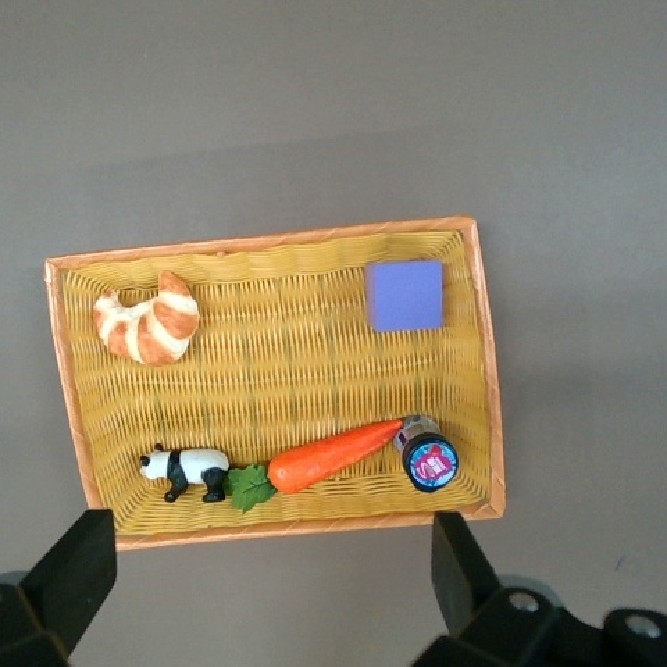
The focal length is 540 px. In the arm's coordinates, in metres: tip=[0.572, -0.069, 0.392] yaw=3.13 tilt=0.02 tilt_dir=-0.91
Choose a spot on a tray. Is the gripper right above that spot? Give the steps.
Tray: pixel (285, 367)
Where the gripper would land: (302, 371)
Gap right in the image ≈ -0.017 m
Gap up in the image ≈ 0.005 m
Image right, in the arm's axes = (cos(yaw), sin(yaw)) = (cos(3.13), sin(3.13)) = (-1.000, 0.012)
Image up, in the arm's axes = (-sin(yaw), cos(yaw)) = (-0.012, -1.000)
Move = gap right · image right + gap up · image up = -0.017 · (-1.000, 0.012) + 0.005 · (-0.012, -1.000) = (0.017, -0.005) m
Target = tip + move = (0.572, -0.069) + (0.017, -0.005) = (0.589, -0.074) m
Length of the move = √(0.017² + (-0.005)²) = 0.018 m
Lined up (within 0.02 m)? 0.018 < 0.02, so yes
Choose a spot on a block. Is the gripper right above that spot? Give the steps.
Block: pixel (403, 288)
Where the gripper would land: (302, 371)
Gap right in the image ≈ 0.094 m
Gap up in the image ≈ 0.082 m
Image right, in the arm's axes = (cos(yaw), sin(yaw)) = (cos(3.13), sin(3.13)) = (-1.000, 0.012)
Image up, in the arm's axes = (-sin(yaw), cos(yaw)) = (-0.012, -1.000)
Move = gap right · image right + gap up · image up = 0.094 · (-1.000, 0.012) + 0.082 · (-0.012, -1.000) = (-0.095, -0.081) m
Target = tip + move = (0.572, -0.069) + (-0.095, -0.081) = (0.477, -0.150) m
Length of the move = √((-0.095)² + (-0.081)²) = 0.125 m
Lined up (within 0.02 m)? 0.125 ≥ 0.02, so no
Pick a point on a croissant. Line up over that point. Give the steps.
Croissant: pixel (150, 332)
Where the gripper would land: (302, 371)
Gap right in the image ≈ -0.140 m
Gap up in the image ≈ 0.046 m
Image right, in the arm's axes = (cos(yaw), sin(yaw)) = (cos(3.13), sin(3.13)) = (-1.000, 0.012)
Image up, in the arm's axes = (-sin(yaw), cos(yaw)) = (-0.012, -1.000)
Move = gap right · image right + gap up · image up = -0.140 · (-1.000, 0.012) + 0.046 · (-0.012, -1.000) = (0.139, -0.048) m
Target = tip + move = (0.572, -0.069) + (0.139, -0.048) = (0.711, -0.117) m
Length of the move = √(0.139² + (-0.048)²) = 0.147 m
Lined up before the move (within 0.02 m)? 0.147 ≥ 0.02, so no
